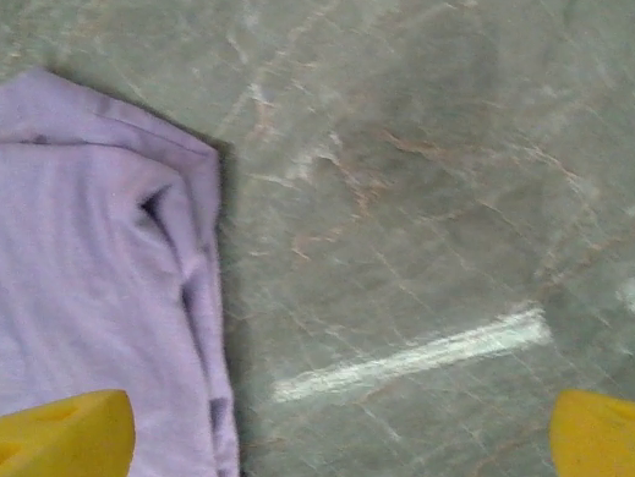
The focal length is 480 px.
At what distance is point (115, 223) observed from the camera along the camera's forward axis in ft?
0.578

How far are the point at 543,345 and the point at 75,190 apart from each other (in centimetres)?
18.8

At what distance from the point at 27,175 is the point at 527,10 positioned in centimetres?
19.4

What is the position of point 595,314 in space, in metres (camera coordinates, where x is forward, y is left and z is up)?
(0.165, -0.099, -0.027)

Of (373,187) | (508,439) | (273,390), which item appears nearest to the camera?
(373,187)

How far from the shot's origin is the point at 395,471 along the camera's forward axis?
0.210 metres

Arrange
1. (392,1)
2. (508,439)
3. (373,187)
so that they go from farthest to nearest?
1. (508,439)
2. (373,187)
3. (392,1)

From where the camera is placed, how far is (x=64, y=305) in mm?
206

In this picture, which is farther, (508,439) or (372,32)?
(508,439)

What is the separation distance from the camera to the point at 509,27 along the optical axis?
14.2 cm

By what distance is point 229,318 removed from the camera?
205 mm

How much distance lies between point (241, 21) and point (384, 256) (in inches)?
3.78

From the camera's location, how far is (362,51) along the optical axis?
0.509ft

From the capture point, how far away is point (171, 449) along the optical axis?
0.682 feet

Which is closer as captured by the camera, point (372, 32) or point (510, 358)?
point (372, 32)

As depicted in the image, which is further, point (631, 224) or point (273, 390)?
point (273, 390)

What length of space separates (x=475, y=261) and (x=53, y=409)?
0.135 meters

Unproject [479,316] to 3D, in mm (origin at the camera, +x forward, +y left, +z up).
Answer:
(176, -60, -29)

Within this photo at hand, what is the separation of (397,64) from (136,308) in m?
0.135

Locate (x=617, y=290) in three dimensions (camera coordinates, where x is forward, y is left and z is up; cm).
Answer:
(16.0, -10.4, -1.8)

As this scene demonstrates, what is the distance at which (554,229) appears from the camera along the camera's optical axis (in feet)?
0.521

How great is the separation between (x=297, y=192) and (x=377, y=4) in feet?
0.226

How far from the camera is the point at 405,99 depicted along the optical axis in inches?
6.17
